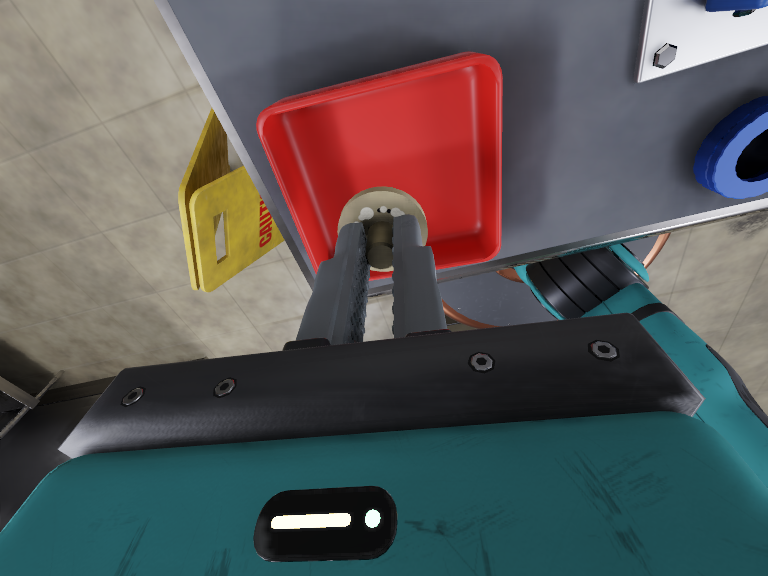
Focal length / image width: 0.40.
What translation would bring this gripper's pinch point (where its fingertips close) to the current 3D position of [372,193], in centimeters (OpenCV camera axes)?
(-0.4, -1.9, -0.8)

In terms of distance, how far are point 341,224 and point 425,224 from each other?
0.129 ft

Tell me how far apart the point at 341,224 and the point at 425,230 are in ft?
0.130

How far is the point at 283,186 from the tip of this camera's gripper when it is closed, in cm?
8.2

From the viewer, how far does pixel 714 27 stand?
0.174 meters

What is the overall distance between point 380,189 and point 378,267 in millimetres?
35

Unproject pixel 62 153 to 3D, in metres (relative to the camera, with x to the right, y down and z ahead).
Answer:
(-1.035, -0.433, 1.051)

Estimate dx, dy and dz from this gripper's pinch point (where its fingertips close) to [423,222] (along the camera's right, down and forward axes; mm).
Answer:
(19, -7, 0)

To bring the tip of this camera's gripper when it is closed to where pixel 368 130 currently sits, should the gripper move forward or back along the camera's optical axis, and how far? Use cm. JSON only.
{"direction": "forward", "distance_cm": 5.7}

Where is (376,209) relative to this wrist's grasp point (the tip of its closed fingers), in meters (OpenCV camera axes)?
(-0.002, -0.013, -0.003)

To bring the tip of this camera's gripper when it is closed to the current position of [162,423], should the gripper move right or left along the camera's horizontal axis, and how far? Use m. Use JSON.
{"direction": "left", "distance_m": 0.041}

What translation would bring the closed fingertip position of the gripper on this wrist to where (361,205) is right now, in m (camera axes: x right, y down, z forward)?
(-0.009, -0.014, -0.004)

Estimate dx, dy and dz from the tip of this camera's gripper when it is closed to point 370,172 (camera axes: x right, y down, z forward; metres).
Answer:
(-0.008, -0.056, 0.074)

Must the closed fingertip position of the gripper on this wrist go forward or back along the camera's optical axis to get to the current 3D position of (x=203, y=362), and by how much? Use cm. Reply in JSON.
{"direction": "back", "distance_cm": 7.9}

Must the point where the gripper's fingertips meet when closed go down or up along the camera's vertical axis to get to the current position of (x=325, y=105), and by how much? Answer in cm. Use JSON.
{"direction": "up", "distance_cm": 8.9}

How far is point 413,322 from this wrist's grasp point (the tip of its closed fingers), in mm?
71

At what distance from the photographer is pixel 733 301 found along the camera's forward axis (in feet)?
4.568

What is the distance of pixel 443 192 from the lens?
23.3 centimetres

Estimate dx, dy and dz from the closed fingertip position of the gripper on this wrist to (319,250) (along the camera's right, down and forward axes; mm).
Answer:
(-46, -4, 88)

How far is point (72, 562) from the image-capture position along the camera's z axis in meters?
0.045
